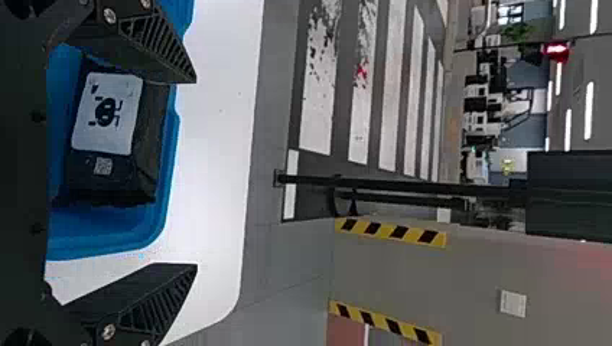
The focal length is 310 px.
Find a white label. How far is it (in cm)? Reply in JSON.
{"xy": [107, 114], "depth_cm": 24.9}
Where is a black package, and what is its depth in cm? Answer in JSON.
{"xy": [111, 173], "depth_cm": 25.0}
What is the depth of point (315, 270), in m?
2.189
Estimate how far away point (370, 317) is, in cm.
218.0
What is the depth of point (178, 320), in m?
0.378
